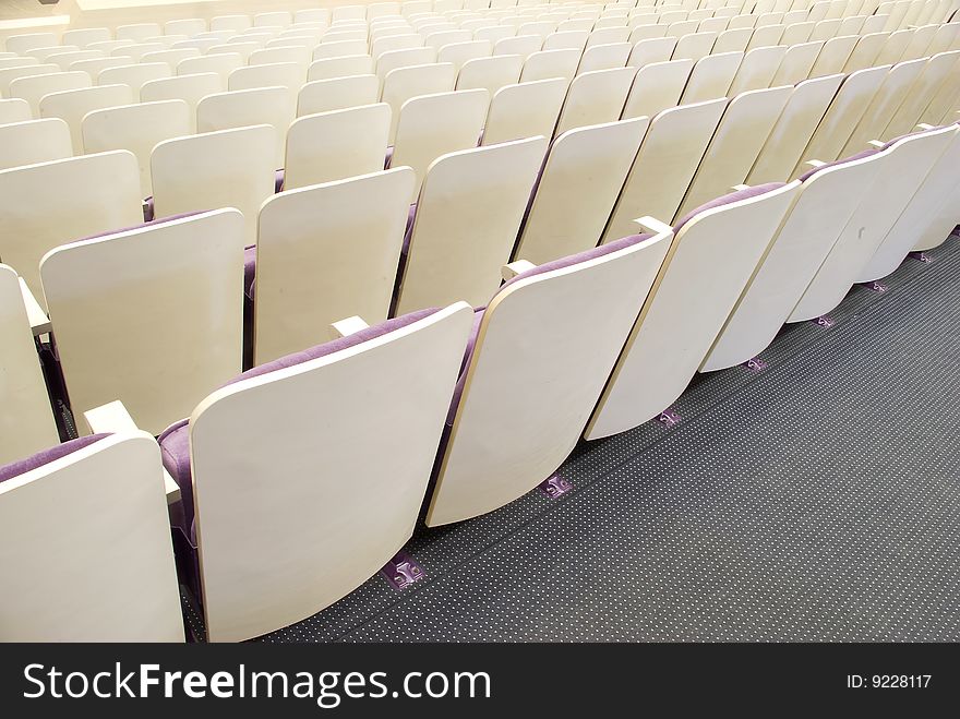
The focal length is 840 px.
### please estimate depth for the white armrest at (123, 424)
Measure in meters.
Approximately 1.49 m

